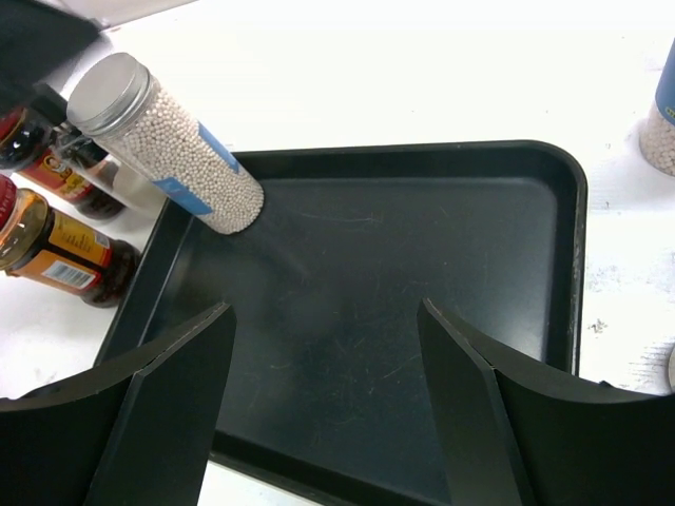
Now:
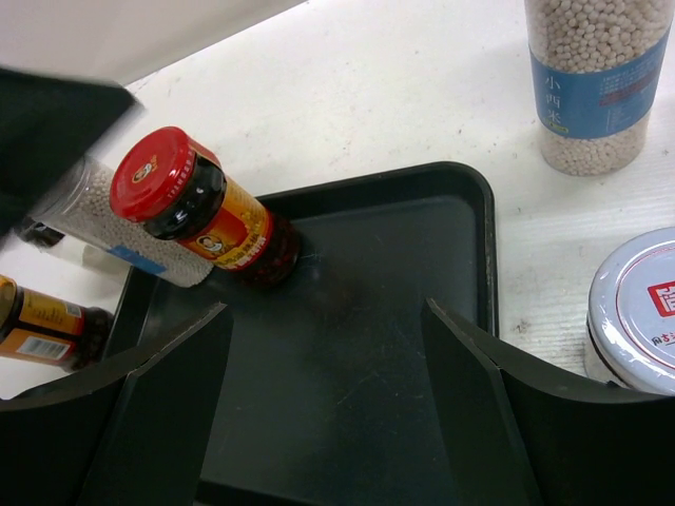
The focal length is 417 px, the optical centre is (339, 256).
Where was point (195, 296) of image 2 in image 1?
[231, 245]
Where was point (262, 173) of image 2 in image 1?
[317, 125]
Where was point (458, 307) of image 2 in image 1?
[528, 296]
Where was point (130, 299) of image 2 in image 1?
[160, 239]
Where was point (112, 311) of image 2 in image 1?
[140, 248]
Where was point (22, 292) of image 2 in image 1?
[54, 213]
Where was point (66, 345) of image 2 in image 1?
[92, 275]
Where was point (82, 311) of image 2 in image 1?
[110, 243]
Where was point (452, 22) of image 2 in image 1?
out of view
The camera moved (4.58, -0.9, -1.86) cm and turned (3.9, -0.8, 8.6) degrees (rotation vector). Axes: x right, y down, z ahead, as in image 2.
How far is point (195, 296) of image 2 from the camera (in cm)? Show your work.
Match in image 1: (231, 245)
Lens distortion: small
Without the rotation = (231, 245) rotated by (-3.9, 0.8, -8.6) degrees = (239, 289)
Parallax in x = 239 − 195 = 44 px
Pixels from centre = 239 − 339 = -100 px
Depth = (focal length × move right − pixels from centre × move ahead) / parallax = (417 × 4.58 − (-100) × (-1.86)) / 44 = (1909.86 − 186) / 44 = 1723.86 / 44 = 39.2 cm
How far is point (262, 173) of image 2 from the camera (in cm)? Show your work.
Match in image 1: (317, 125)
Lens distortion: small
Without the rotation = (317, 125) rotated by (-3.9, 0.8, -8.6) degrees = (306, 160)
Parallax in x = 306 − 262 = 44 px
Pixels from centre = 306 − 339 = -33 px
Depth = (focal length × move right − pixels from centre × move ahead) / parallax = (417 × 4.58 − (-33) × (-1.86)) / 44 = (1909.86 − 61.38) / 44 = 1848.48 / 44 = 42.0 cm
